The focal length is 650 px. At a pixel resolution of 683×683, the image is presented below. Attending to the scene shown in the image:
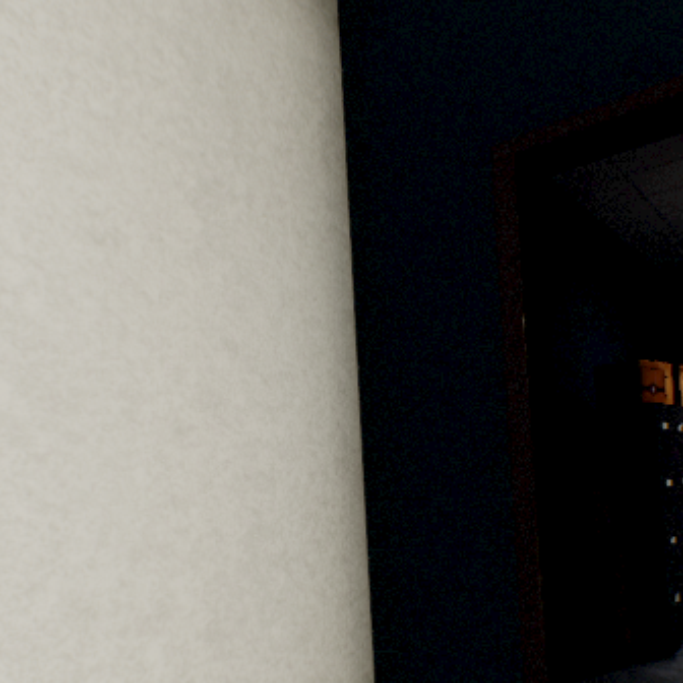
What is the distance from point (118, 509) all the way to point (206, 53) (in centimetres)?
143

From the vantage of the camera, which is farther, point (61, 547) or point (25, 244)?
point (25, 244)

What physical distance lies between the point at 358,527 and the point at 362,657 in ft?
1.60

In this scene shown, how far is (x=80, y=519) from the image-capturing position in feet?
5.11

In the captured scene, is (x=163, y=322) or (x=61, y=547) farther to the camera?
(x=163, y=322)

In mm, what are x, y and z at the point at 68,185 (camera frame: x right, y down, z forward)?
(-684, -368, 1727)

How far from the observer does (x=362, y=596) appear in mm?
2345

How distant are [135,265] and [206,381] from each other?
0.38 meters

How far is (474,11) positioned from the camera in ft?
8.00

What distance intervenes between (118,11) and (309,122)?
0.79 metres

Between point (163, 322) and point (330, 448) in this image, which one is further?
point (330, 448)

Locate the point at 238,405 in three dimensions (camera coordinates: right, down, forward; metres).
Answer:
(-0.32, 0.22, 2.04)

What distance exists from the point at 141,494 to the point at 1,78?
3.43 feet

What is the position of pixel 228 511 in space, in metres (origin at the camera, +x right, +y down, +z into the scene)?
(-0.34, 0.53, 1.92)

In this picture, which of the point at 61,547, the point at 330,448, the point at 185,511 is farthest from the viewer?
the point at 330,448

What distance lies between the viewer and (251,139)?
2299 mm

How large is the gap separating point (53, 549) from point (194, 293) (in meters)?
0.83

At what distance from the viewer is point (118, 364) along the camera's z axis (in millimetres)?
1732

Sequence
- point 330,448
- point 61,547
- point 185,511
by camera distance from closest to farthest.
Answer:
point 61,547, point 185,511, point 330,448

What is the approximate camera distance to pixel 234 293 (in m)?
2.11

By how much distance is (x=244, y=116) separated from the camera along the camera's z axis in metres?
2.30

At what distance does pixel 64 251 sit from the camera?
168 centimetres

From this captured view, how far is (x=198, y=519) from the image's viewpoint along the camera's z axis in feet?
6.00
